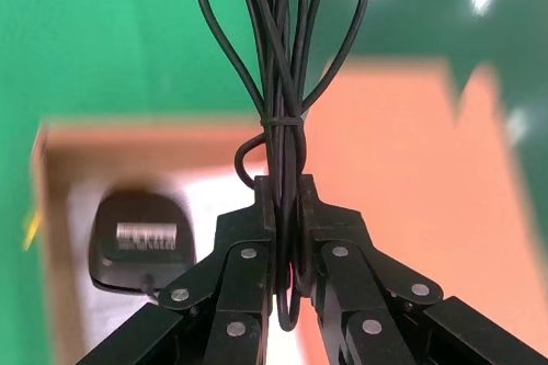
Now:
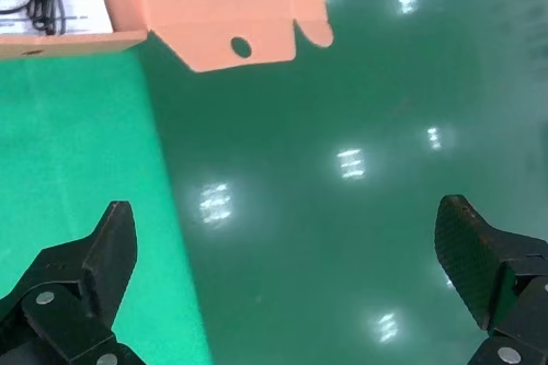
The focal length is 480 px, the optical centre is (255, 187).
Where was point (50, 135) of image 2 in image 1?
out of view
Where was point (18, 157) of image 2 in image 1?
out of view
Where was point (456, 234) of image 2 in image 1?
on the gripper
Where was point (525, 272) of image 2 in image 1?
on the gripper
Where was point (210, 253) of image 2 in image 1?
out of view
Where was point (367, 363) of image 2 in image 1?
out of view
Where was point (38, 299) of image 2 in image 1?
on the gripper
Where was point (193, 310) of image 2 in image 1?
out of view
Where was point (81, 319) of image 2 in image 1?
on the gripper
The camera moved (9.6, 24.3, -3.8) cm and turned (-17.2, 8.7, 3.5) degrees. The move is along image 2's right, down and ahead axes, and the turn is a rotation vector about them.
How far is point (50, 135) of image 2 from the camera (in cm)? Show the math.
Same point in image 1: out of view, so can't triangulate
Depth ≈ 39.7 cm
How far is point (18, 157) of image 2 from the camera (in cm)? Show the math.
Same point in image 1: out of view, so can't triangulate
Depth ≈ 37.9 cm
